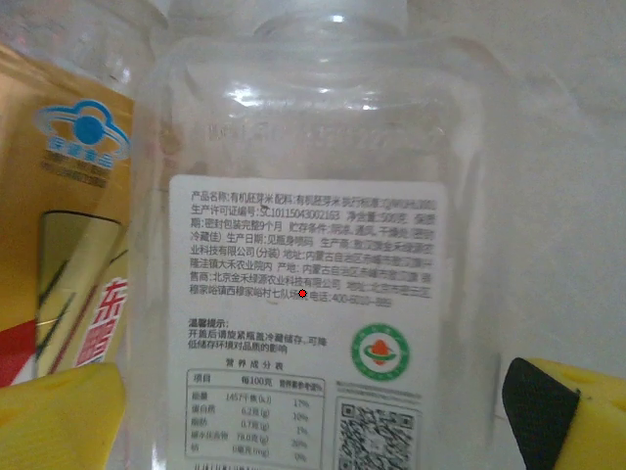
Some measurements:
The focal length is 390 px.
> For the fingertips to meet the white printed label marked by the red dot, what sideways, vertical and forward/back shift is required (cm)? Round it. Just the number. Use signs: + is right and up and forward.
[0, 2, 0]
